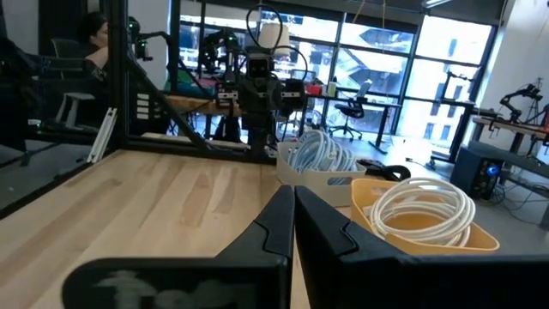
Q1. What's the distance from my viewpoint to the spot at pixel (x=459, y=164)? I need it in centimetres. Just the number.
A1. 321.0

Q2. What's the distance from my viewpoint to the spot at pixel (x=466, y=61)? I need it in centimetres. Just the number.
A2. 410.9

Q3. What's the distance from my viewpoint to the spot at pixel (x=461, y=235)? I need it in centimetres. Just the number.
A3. 36.8

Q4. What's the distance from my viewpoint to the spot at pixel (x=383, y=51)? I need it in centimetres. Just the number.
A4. 407.6

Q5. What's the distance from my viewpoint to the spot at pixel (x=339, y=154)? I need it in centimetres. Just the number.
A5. 57.0

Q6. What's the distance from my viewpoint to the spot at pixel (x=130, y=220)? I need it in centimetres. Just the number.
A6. 42.9

